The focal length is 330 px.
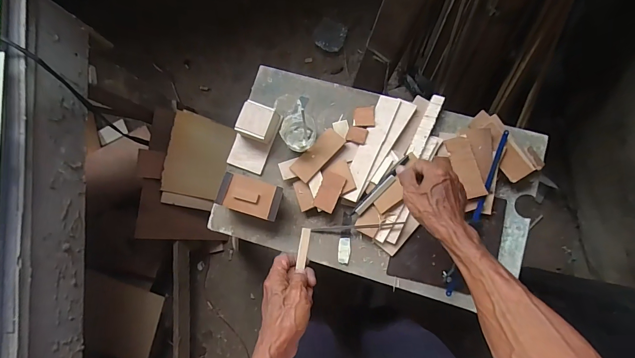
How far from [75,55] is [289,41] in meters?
0.74

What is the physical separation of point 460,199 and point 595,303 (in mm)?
481

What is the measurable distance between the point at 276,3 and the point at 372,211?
102.2cm

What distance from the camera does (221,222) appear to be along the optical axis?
641mm

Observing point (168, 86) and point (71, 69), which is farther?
point (168, 86)

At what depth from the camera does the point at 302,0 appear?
1260 millimetres

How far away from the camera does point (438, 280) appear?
1.919 ft

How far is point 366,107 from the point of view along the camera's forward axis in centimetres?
64.3

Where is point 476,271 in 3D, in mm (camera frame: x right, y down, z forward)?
(180, 104, 372)

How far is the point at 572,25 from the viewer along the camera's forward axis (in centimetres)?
95.1

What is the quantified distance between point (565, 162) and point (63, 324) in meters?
1.40

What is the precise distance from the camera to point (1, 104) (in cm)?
54.2

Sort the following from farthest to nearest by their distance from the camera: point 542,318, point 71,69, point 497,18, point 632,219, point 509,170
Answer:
point 632,219 > point 497,18 > point 71,69 > point 509,170 > point 542,318

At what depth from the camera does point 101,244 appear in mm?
1199

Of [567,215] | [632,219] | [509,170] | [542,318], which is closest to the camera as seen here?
[542,318]

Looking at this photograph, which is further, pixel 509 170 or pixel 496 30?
pixel 496 30

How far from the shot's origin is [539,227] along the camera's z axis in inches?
43.92

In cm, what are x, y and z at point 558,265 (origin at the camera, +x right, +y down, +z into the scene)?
(79.7, 28.7, 108.7)

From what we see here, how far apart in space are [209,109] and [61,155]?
64.5 centimetres

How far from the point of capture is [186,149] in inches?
40.26

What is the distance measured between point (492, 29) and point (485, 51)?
0.08 m

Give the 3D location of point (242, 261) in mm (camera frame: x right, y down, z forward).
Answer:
(-275, 305, 1210)

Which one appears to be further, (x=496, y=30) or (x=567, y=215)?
(x=567, y=215)
